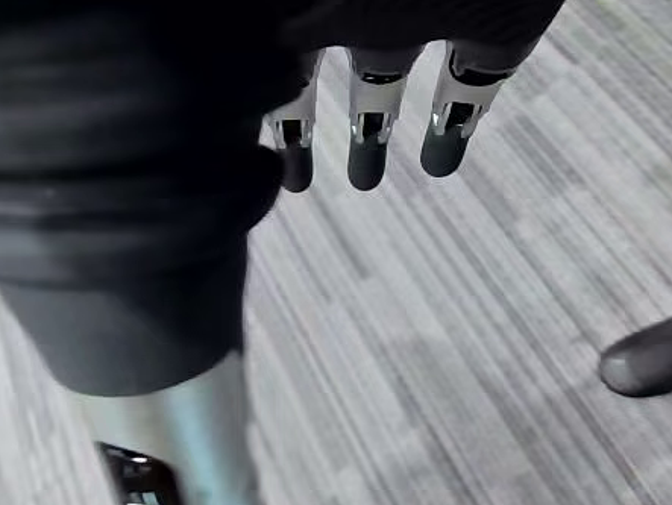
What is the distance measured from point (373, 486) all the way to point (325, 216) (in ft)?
1.32

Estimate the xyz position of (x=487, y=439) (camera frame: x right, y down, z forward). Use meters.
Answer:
(0.188, 0.233, 0.574)

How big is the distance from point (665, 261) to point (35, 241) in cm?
62.3

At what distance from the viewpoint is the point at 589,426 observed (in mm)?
533

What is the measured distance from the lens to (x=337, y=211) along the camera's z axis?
72.0 centimetres

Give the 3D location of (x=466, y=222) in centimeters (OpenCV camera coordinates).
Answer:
(17.1, -3.9, 63.0)

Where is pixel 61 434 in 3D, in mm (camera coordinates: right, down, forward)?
(-618, 409, 963)

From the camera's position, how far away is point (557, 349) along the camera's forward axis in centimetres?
56.0

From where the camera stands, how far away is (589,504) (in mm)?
517

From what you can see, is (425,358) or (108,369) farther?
(425,358)

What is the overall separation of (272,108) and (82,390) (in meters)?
0.05

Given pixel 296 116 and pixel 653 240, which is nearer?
pixel 296 116

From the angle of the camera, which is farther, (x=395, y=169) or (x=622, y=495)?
(x=395, y=169)

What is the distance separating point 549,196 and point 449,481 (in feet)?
1.24

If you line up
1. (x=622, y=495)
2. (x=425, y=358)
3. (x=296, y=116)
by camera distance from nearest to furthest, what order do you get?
(x=296, y=116)
(x=622, y=495)
(x=425, y=358)

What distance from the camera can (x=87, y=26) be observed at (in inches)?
1.65

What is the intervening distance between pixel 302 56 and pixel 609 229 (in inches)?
23.17

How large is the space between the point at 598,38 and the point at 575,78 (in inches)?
2.00

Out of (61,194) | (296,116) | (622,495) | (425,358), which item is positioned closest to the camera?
(61,194)

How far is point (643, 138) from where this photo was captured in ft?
1.85

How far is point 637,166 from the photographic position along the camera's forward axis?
563 mm

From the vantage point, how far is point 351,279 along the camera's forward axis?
691 mm

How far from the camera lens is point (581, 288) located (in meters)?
0.56
